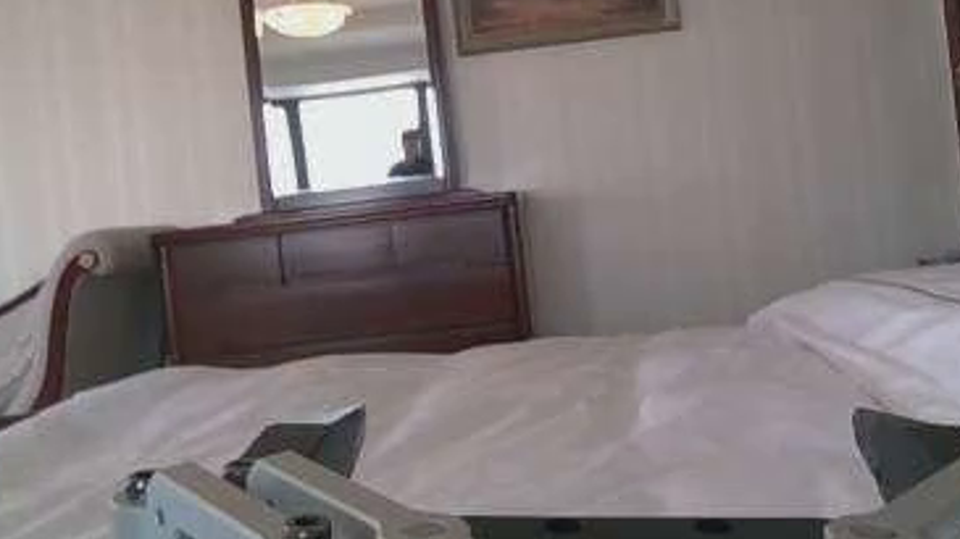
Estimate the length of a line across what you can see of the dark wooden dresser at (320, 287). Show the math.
Actual span ~ 108.5 cm
Edge pixels: (167, 307), (522, 262)
Span in pixels = sqrt((522 - 167)**2 + (307 - 262)**2) = 358 px
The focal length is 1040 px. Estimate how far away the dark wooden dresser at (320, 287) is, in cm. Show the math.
Distance = focal length * actual span / span in pixels = 1040 * 108.5 / 358 = 315.2 cm
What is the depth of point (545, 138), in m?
3.537
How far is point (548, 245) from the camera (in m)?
3.535
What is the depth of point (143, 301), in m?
3.166
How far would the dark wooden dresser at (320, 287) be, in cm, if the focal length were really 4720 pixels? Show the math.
Distance = focal length * actual span / span in pixels = 4720 * 108.5 / 358 = 1430.5 cm
